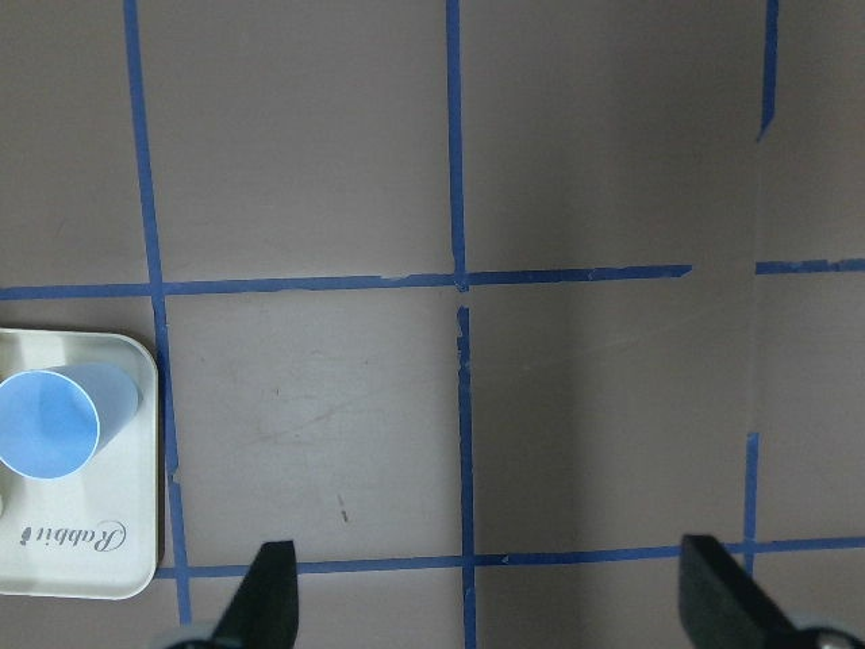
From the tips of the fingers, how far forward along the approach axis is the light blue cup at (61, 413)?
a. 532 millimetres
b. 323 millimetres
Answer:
b
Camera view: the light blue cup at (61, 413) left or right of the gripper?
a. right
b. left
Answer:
b
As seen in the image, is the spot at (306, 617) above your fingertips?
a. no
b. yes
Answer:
a
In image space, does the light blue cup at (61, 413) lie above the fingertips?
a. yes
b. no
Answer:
a
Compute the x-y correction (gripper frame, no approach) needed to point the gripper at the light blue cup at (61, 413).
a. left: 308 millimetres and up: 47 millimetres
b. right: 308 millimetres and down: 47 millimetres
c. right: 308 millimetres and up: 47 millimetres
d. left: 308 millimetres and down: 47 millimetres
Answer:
d
